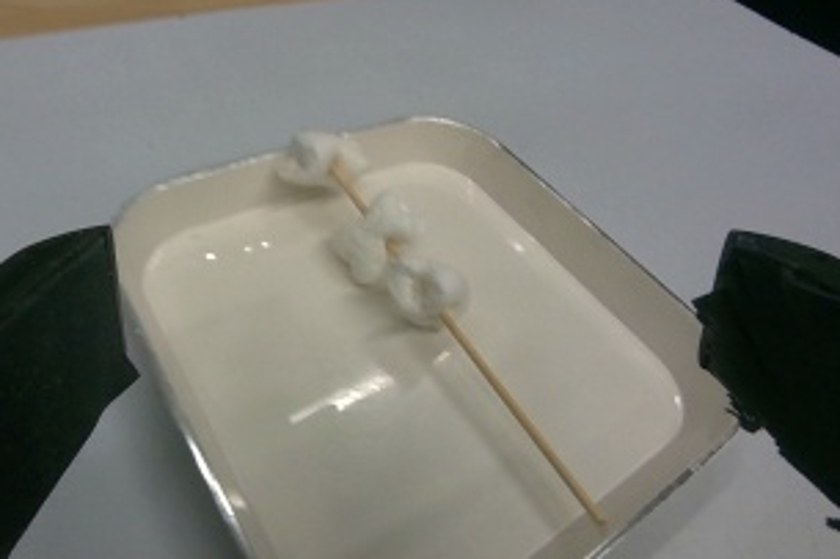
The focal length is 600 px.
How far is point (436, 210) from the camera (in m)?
0.23
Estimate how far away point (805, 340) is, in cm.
6.8
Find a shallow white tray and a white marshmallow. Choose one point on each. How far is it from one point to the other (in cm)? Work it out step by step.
Shallow white tray: pixel (370, 458), depth ≈ 15.6 cm
White marshmallow: pixel (320, 150), depth ≈ 20.3 cm
Offset in the image plane ≈ 8.8 cm
Depth offset = 20.3 − 15.6 = 4.7 cm
Straight-line distance = √(offset in the image plane² + depth offset²) = √(8.8² + 4.7²) = 10.0 cm
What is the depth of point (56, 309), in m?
0.07
